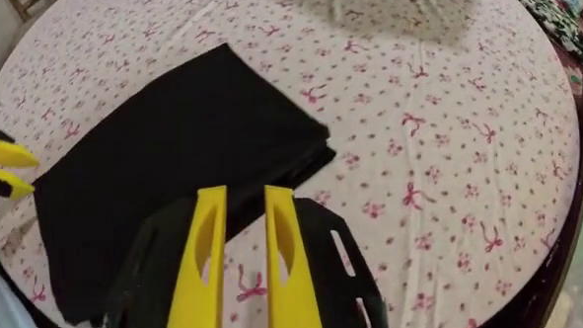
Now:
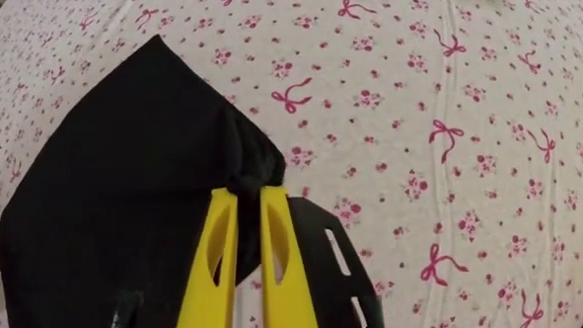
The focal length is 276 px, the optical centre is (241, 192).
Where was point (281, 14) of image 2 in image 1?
[306, 46]
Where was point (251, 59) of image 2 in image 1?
[286, 70]
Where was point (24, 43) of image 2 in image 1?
[81, 40]
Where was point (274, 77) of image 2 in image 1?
[302, 82]
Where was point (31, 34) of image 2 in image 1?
[89, 33]
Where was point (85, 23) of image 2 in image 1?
[148, 32]
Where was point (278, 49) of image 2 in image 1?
[304, 66]
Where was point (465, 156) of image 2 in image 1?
[426, 134]
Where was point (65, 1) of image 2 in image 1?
[125, 14]
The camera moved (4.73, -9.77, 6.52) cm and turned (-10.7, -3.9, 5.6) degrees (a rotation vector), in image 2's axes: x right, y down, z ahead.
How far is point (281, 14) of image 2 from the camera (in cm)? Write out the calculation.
Same point in image 1: (306, 46)
Lens distortion: too large to triangulate
Depth ≈ 20.9 cm
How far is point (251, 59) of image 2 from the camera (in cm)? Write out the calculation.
Same point in image 1: (286, 70)
Lens distortion: too large to triangulate
Depth ≈ 20.6 cm
